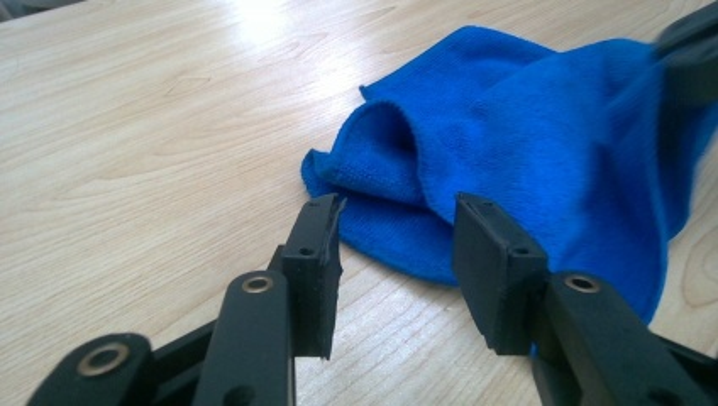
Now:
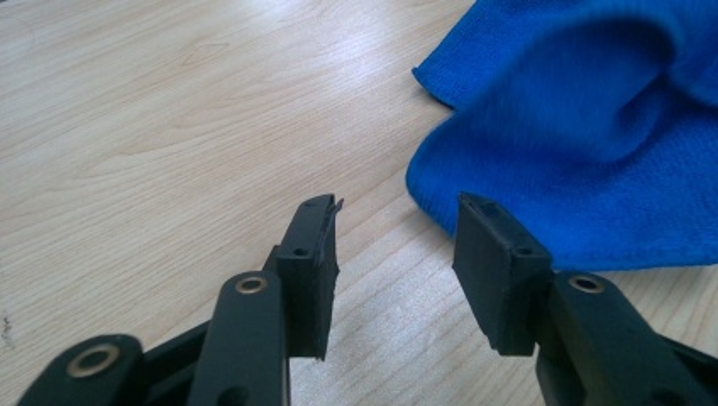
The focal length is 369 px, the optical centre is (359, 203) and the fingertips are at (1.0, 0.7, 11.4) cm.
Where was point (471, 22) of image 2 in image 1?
[426, 61]
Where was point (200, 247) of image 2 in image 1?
[173, 268]
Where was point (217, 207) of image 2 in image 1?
[191, 231]
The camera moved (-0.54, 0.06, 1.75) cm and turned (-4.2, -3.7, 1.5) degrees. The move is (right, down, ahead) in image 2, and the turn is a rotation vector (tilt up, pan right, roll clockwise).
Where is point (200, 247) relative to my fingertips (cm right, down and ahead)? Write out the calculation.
In image 1: (173, 268)
Lens distortion: small
Corrected for the turn = (173, 268) rotated by (4.2, 3.7, -1.5) degrees = (205, 243)
Parallax in x = 205 - 200 = 5 px, too small to triangulate
Estimated depth ~ 15.6 cm
Right of the camera = (x - centre x) * depth / focal length = (200 - 359) * 15.6 / 369 = -6.7 cm
Down from the camera = (y - centre y) * depth / focal length = (247 - 203) * 15.6 / 369 = 1.9 cm
Offset = (right, down, depth) - fingertips = (-6.7, 1.9, 15.6) - (1.0, 0.7, 11.4) = (-7.7, 1.2, 4.2) cm
Between the fingers? no
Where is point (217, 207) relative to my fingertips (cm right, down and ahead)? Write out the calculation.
In image 1: (191, 231)
Lens distortion: small
Corrected for the turn = (191, 231) rotated by (4.2, 3.7, -1.5) degrees = (220, 207)
Parallax in x = 220 - 217 = 3 px, too small to triangulate
Estimated depth ~ 16.7 cm
Right of the camera = (x - centre x) * depth / focal length = (217 - 359) * 16.7 / 369 = -6.4 cm
Down from the camera = (y - centre y) * depth / focal length = (207 - 203) * 16.7 / 369 = 0.2 cm
Offset = (right, down, depth) - fingertips = (-6.4, 0.2, 16.7) - (1.0, 0.7, 11.4) = (-7.4, -0.5, 5.3) cm
Between the fingers? no
